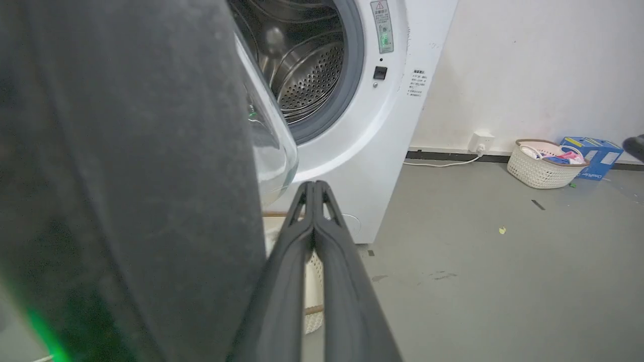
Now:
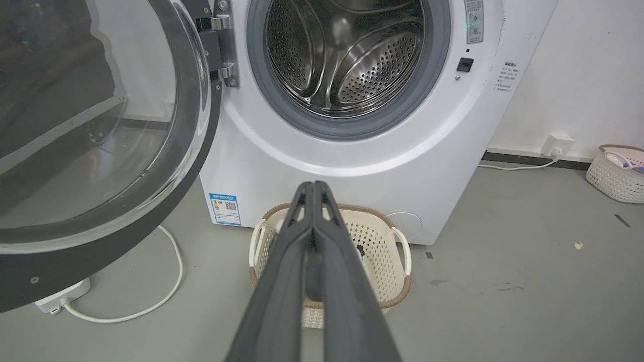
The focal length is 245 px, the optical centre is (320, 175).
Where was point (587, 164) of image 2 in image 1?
[507, 157]
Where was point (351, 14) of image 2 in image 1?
[283, 23]
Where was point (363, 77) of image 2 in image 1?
[300, 85]
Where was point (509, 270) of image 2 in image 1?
[443, 259]
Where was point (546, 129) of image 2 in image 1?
[470, 128]
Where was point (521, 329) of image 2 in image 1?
[455, 312]
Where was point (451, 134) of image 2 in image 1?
[375, 137]
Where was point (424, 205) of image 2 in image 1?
[360, 206]
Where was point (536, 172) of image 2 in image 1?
[465, 167]
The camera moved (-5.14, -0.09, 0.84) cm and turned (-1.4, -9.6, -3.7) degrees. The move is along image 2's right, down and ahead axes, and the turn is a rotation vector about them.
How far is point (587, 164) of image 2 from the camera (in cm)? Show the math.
In image 1: (507, 157)
Lens distortion: too large to triangulate
Depth: about 106.2 cm
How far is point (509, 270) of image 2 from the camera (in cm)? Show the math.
In image 1: (443, 259)
Lens distortion: too large to triangulate
Depth: about 64.7 cm
